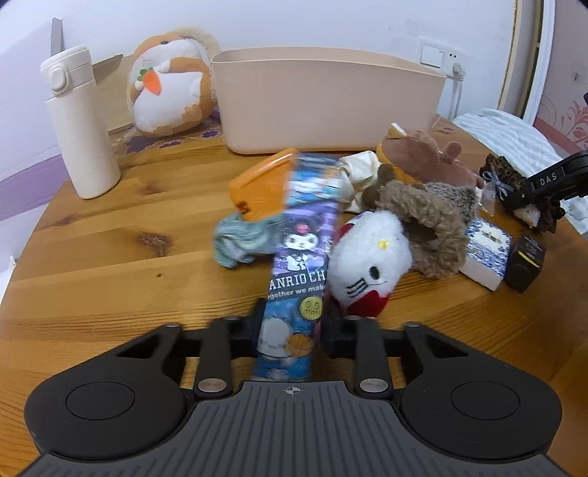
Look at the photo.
How far does the camera sit from the surface at (366,428)?
A. 2.7 centimetres
B. 4.5 centimetres
C. 7.7 centimetres
Answer: B.
The surface at (444,184) or the surface at (128,182), which one's closer?
A. the surface at (444,184)
B. the surface at (128,182)
Answer: A.
Compute the depth of the surface at (171,178) in camera coordinates.
A. 59.7 centimetres
B. 257.8 centimetres
C. 124.0 centimetres
D. 28.7 centimetres
Answer: D.
